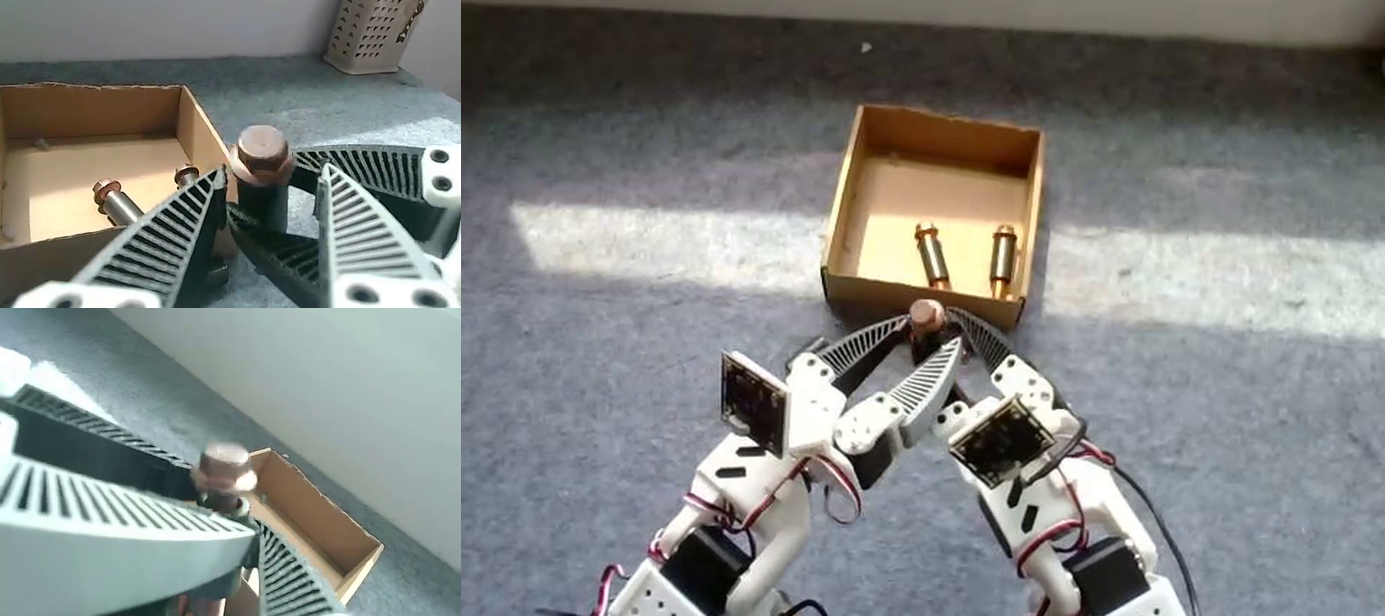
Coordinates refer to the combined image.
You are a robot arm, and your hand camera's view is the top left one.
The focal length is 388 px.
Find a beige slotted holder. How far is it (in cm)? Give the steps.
Position in the image: (377, 21)
Opposite edges: (340, 4), (414, 28)
Size in the image = √((414 − 340)² + (28 − 4)²) = 78 px
Physical size ≈ 12.3 cm
Distance from the camera = focal length × physical size ÷ size in the image = 388 × 12.3 ÷ 78 = 61.2 cm
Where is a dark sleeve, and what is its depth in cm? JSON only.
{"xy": [264, 212], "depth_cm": 13.0}
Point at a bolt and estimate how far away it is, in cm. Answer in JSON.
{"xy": [262, 154], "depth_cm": 11.9}
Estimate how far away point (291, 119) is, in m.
0.474
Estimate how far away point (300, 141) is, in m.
0.432
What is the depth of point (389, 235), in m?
0.091
